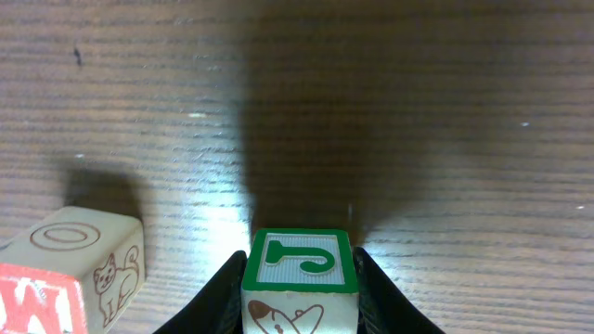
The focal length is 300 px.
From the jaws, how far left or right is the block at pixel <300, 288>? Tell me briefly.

It comes to 0.2 cm right.

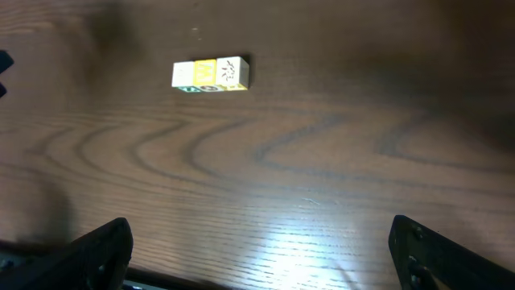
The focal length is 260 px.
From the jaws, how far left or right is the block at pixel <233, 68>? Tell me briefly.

It comes to 2.5 cm left.

